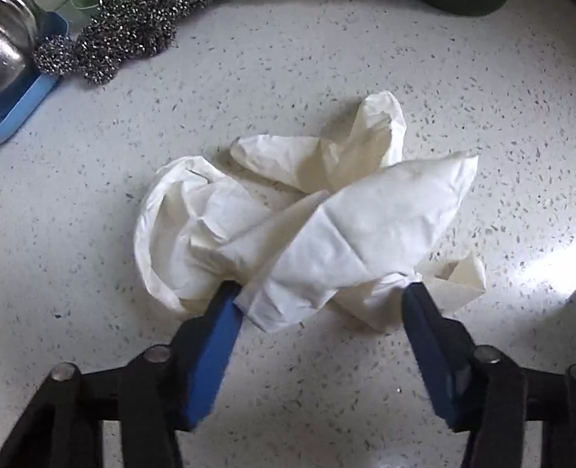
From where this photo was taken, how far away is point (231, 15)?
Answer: approximately 18.5 cm
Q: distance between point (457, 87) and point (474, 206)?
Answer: approximately 6.8 cm
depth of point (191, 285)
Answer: approximately 11.2 cm
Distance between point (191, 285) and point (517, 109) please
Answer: approximately 17.7 cm
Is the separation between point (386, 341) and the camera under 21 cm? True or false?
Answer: true
